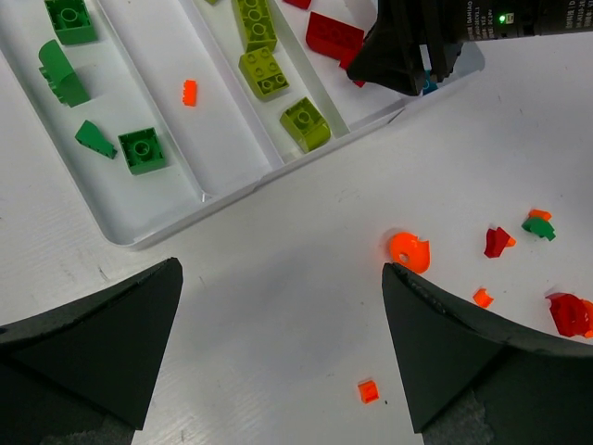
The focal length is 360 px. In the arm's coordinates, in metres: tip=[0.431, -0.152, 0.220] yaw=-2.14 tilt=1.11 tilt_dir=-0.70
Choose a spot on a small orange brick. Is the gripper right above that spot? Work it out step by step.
Small orange brick: at (369, 393)
Spot straight below the gripper: (237, 288)
Gap right in the image ≈ 0.134 m
Gap up in the image ≈ -0.100 m
Image right, in the arm's axes = (cos(yaw), sin(yaw)) = (cos(-2.14), sin(-2.14)) = (-0.539, -0.842)
Image up, in the arm's axes = (-sin(yaw), cos(yaw)) = (0.842, -0.539)
Move = gap right × image right + gap up × image up = 0.134 × (-0.539, -0.842) + (-0.100) × (0.842, -0.539) = (-0.156, -0.059) m
Target = tip + move = (0.431, -0.152) + (-0.156, -0.059) = (0.275, -0.211) m
Length of the move = √((-0.156)² + (-0.059)²) = 0.167 m
Lined up (within 0.02 m)? 0.167 ≥ 0.02, so no
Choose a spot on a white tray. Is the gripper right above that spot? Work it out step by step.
White tray: at (227, 146)
Spot straight below the gripper: (237, 288)
Gap right in the image ≈ -0.017 m
Gap up in the image ≈ 0.140 m
Image right, in the arm's axes = (cos(yaw), sin(yaw)) = (cos(-2.14), sin(-2.14)) = (-0.539, -0.842)
Image up, in the arm's axes = (-sin(yaw), cos(yaw)) = (0.842, -0.539)
Move = gap right × image right + gap up × image up = -0.017 × (-0.539, -0.842) + 0.140 × (0.842, -0.539) = (0.127, -0.061) m
Target = tip + move = (0.431, -0.152) + (0.127, -0.061) = (0.558, -0.213) m
Length of the move = √(0.127² + (-0.061)²) = 0.141 m
Lined up (within 0.02 m)? 0.141 ≥ 0.02, so no
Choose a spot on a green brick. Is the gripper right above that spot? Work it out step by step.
Green brick: at (303, 122)
Spot straight below the gripper: (237, 288)
Gap right in the image ≈ 0.056 m
Gap up in the image ≈ 0.164 m
Image right, in the arm's axes = (cos(yaw), sin(yaw)) = (cos(-2.14), sin(-2.14)) = (-0.539, -0.842)
Image up, in the arm's axes = (-sin(yaw), cos(yaw)) = (0.842, -0.539)
Move = gap right × image right + gap up × image up = 0.056 × (-0.539, -0.842) + 0.164 × (0.842, -0.539) = (0.108, -0.136) m
Target = tip + move = (0.431, -0.152) + (0.108, -0.136) = (0.539, -0.288) m
Length of the move = √(0.108² + (-0.136)²) = 0.174 m
Lined up (within 0.02 m)? 0.174 ≥ 0.02, so no
